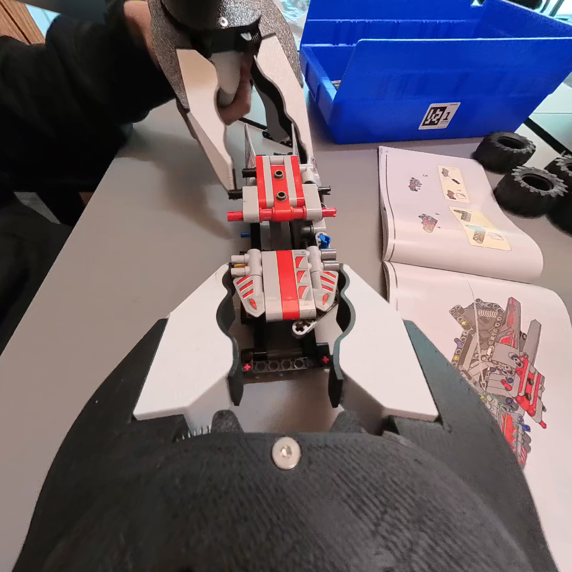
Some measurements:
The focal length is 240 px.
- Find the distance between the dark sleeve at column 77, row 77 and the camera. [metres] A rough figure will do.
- 0.23 metres from the camera.
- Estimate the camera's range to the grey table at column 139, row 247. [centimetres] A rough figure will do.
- Approximately 22 centimetres.
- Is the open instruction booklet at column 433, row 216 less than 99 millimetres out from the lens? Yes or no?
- No.
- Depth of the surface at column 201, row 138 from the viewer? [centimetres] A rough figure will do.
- That's 18 centimetres.
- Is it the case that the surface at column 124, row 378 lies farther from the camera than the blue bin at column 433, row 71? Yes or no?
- No.
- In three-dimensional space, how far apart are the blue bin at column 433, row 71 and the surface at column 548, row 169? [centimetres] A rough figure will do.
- Looks like 17 centimetres.
